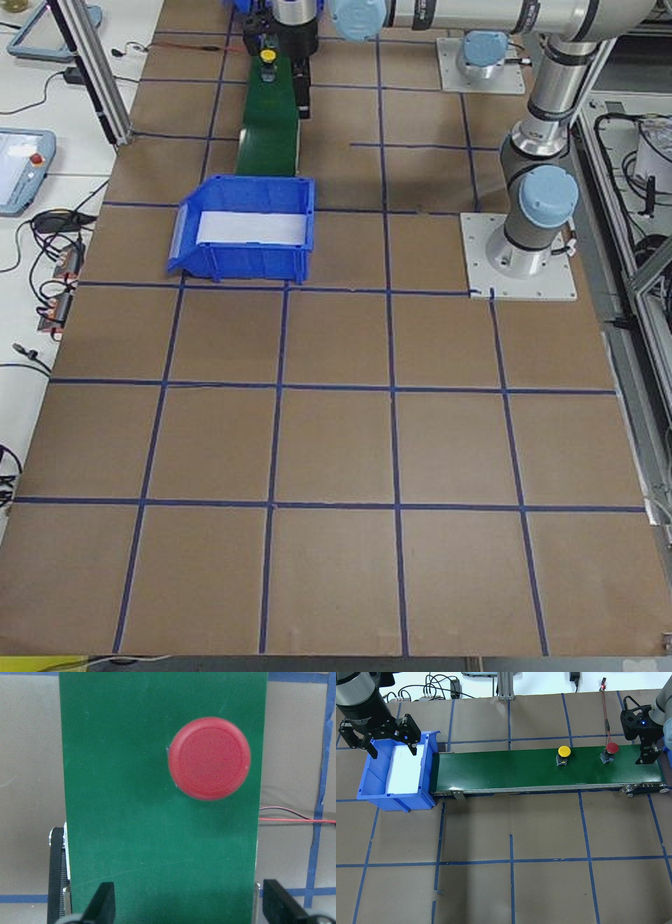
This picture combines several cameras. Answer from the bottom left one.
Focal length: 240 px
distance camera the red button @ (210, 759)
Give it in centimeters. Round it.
16
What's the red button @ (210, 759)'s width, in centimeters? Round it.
6
